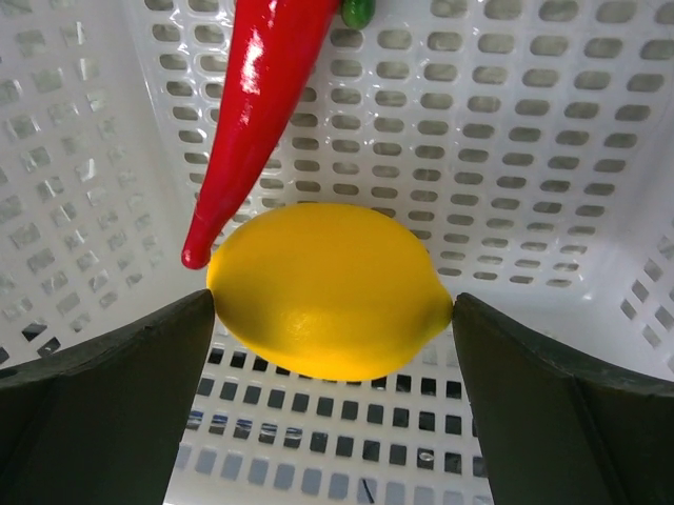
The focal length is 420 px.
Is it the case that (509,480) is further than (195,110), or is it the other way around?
(195,110)

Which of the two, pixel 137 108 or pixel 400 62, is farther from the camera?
pixel 137 108

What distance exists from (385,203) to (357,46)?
61 millimetres

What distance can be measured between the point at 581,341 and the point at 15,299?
213 millimetres

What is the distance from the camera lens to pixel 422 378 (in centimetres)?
17.9

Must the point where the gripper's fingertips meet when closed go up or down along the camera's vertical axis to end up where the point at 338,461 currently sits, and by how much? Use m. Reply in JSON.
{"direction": "down", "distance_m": 0.062}

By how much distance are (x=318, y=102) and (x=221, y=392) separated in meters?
0.124

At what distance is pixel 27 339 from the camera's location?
14.3cm

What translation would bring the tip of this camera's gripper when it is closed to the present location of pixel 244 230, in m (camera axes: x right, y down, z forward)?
(-0.032, -0.026, 0.003)

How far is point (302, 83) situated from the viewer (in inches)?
4.94

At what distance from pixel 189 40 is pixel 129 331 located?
101 mm

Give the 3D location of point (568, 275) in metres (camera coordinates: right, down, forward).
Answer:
(0.096, 0.011, 0.177)

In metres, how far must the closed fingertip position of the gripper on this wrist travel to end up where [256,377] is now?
0.057

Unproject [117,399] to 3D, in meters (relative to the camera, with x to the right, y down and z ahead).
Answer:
(-0.049, 0.032, 0.087)

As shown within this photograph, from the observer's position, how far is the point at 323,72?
0.141 m

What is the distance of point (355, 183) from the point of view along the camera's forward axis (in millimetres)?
167

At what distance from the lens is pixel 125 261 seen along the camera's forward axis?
0.175 metres

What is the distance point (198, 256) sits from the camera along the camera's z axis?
0.459 ft

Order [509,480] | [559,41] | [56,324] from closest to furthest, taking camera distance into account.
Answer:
[509,480] → [559,41] → [56,324]

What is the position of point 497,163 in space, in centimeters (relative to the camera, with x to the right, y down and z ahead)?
(5.6, -3.2, 15.2)

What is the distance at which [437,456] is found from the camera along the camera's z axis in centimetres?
15.7

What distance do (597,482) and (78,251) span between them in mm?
169

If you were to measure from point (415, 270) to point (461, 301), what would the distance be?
1.8 cm

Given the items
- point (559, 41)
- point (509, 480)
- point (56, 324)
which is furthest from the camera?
point (56, 324)

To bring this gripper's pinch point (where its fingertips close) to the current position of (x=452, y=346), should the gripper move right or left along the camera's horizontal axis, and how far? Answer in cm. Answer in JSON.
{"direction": "right", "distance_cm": 5.3}

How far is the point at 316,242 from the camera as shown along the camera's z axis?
138 mm

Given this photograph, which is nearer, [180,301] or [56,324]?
[180,301]
